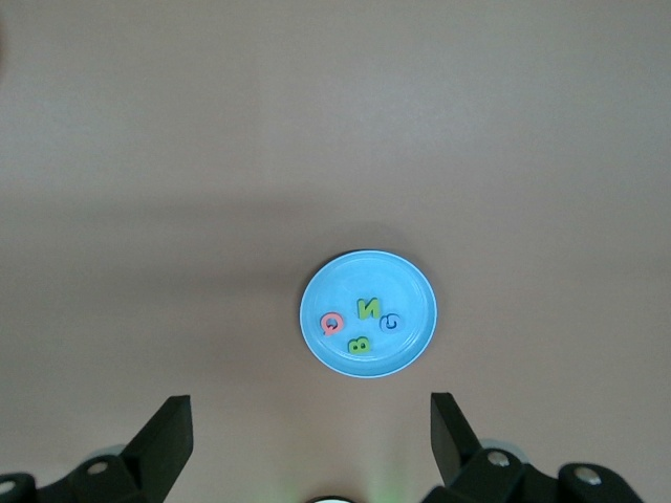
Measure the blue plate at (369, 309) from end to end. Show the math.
True size ≈ 19.8 cm
Opposite edges: (300, 314), (436, 314)
Apparent size = 436 - 300 = 136 px
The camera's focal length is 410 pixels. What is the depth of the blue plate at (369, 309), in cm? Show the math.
Distance from the camera = focal length · true size / apparent size = 410 · 19.8 / 136 = 59.7 cm
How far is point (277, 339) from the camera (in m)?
0.620
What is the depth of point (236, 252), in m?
0.587
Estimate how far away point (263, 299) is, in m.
0.604
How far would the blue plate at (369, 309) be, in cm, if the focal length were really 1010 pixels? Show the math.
Distance from the camera = focal length · true size / apparent size = 1010 · 19.8 / 136 = 147.0 cm
